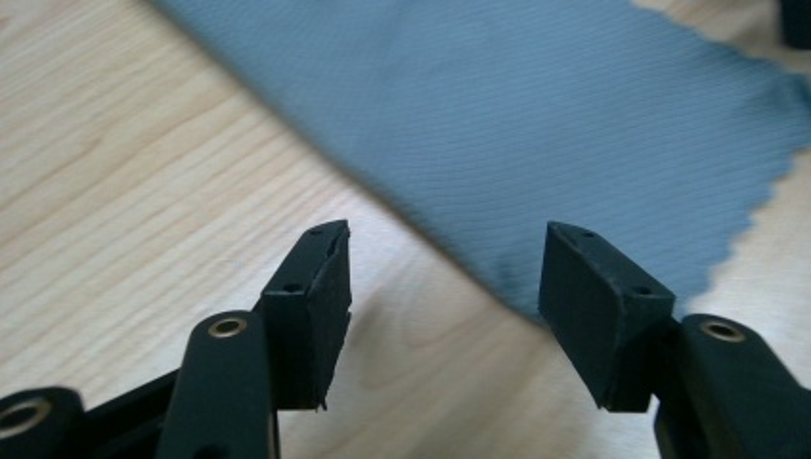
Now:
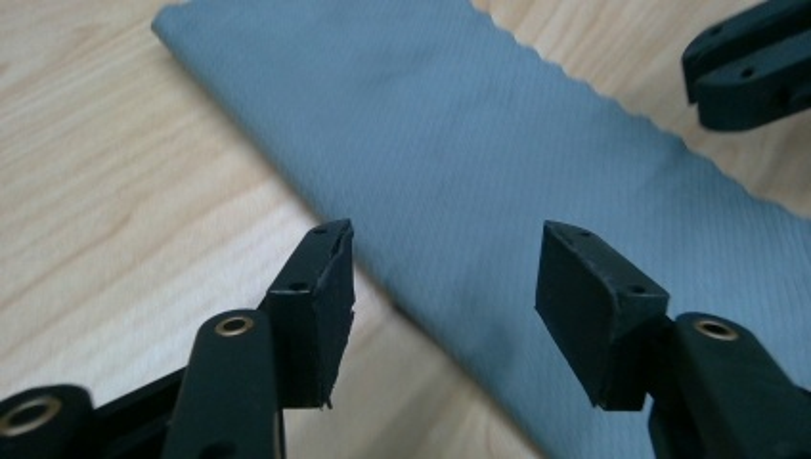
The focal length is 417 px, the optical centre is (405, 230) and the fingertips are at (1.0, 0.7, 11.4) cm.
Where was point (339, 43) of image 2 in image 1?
out of view
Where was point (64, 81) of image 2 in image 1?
[54, 28]
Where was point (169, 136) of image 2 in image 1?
[142, 68]
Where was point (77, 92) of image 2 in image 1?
[65, 37]
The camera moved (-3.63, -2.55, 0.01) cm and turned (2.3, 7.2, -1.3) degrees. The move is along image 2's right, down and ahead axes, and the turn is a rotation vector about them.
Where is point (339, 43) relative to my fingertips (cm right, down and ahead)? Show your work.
Match in image 1: out of view, so can't triangulate
Depth ≈ 17.5 cm
Right of the camera = (x − centre x) × depth / focal length = (339 − 405) × 17.5 / 417 = -2.8 cm
Down from the camera = (y − centre y) × depth / focal length = (43 − 230) × 17.5 / 417 = -7.8 cm
Offset = (right, down, depth) − fingertips = (-2.8, -7.8, 17.5) − (1.0, 0.7, 11.4) = (-3.8, -8.5, 6.1) cm
Is that point where the fingertips would close? no
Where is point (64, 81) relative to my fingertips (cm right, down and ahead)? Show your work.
Match in image 1: (54, 28)
Lens distortion: small
With the camera's turn undone = (54, 28) rotated by (-2.3, -7.2, 1.3) degrees = (-33, 15)
Disparity in x = -33 − 64 = -97 px
Pixels from centre = -33 − 405 = -438 px
Depth = (focal length × move right − pixels from centre × move ahead) / disparity = (417 × (-3.63) − (-438) × 0.01) / (-97) = (-1513.71 − (-4.38)) / (-97) = -1509.33 / (-97) = 15.6 cm
Right of the camera = (x − centre x) × depth / focal length = (64 − 405) × 15.6 / 417 = -12.8 cm
Down from the camera = (y − centre y) × depth / focal length = (81 − 230) × 15.6 / 417 = -5.6 cm
Offset = (right, down, depth) − fingertips = (-12.8, -5.6, 15.6) − (1.0, 0.7, 11.4) = (-13.8, -6.3, 4.2) cm
Is that point where the fingertips would close? no
